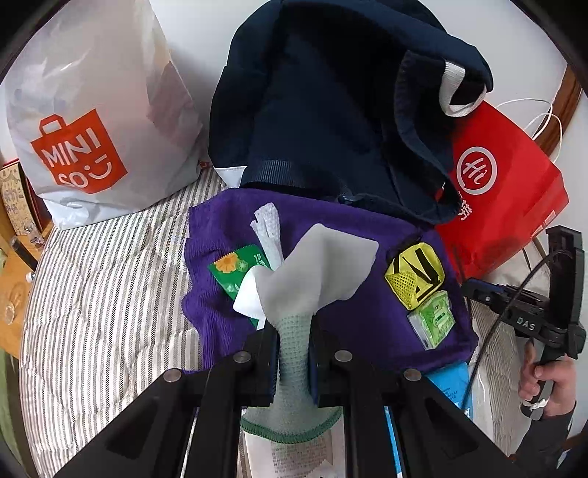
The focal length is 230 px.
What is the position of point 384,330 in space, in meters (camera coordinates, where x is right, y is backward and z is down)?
(0.107, -0.232, 0.085)

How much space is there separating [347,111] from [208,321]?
293 mm

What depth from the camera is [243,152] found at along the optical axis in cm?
25.2

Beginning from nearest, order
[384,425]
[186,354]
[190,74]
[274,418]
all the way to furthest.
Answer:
1. [384,425]
2. [274,418]
3. [186,354]
4. [190,74]

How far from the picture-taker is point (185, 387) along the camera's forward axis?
64 millimetres

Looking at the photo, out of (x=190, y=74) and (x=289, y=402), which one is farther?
(x=190, y=74)

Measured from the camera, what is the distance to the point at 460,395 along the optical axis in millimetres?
147

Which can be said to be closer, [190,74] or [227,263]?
[227,263]

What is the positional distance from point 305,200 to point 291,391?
0.212 m

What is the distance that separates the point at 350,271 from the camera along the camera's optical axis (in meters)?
0.117

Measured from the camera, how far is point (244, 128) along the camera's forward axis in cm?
24.4

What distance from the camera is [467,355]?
8.17 inches

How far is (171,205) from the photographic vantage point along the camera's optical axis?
251 mm

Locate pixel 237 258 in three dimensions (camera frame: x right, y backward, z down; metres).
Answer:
(-0.047, -0.194, 0.003)

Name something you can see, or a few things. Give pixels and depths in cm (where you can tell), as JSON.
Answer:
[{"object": "white mesh glove", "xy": [267, 228]}, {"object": "green sachet", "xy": [232, 266], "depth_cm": 18.8}, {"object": "small green packet", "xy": [434, 320], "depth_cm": 22.5}, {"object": "yellow-black pouch", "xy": [413, 274], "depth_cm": 24.9}, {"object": "white MINISO bag", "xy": [92, 121]}, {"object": "dark navy garment", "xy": [331, 110], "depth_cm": 25.2}]

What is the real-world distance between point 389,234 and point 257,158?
20.5 centimetres

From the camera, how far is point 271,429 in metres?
0.078

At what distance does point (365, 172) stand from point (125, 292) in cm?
34.5
